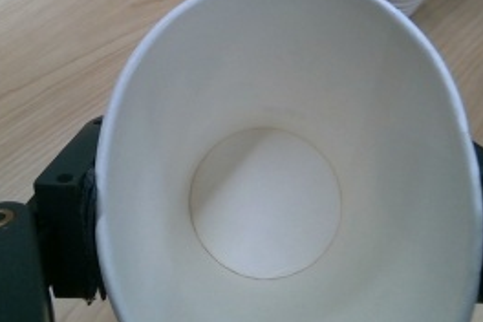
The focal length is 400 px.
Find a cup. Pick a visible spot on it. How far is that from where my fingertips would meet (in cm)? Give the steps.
Where the fingertips would meet: at (256, 139), depth: about 11.2 cm
Cup: at (291, 187), depth: about 13.6 cm
Forward = object depth - fingertip depth = 13.6 - 11.2 = 2.4 cm
Right of the fingertips: about 1.4 cm
Down from the fingertips: about 1.7 cm
Total distance = sqrt(forward^2 + right^2 + down^2) = sqrt(2.4^2 + 1.4^2 + 1.7^2) = 3.3 cm
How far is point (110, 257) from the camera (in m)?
0.07
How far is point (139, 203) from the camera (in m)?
0.09
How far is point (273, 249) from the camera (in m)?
0.13
